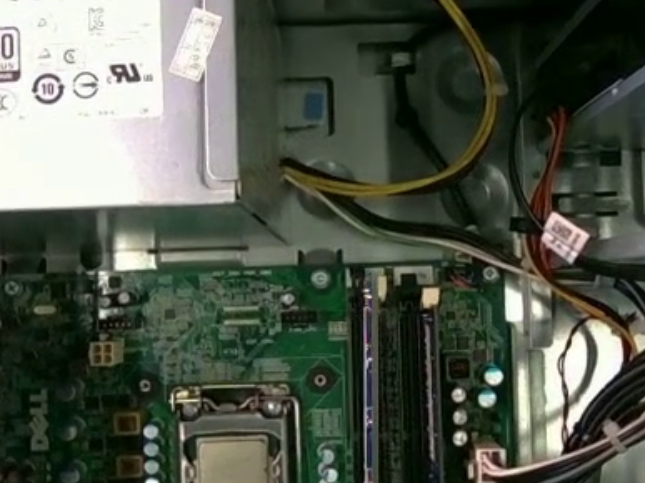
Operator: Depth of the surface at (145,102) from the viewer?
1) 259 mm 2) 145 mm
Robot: 2)
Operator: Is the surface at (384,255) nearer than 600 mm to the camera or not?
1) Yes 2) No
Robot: 1)
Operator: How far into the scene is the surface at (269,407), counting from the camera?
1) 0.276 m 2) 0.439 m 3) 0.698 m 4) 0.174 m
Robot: 1)
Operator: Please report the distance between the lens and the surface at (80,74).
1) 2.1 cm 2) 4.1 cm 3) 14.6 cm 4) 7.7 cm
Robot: 3)
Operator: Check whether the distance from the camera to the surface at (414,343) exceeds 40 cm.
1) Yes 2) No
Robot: 2)
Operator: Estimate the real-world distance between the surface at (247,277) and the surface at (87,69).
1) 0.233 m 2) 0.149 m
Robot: 2)
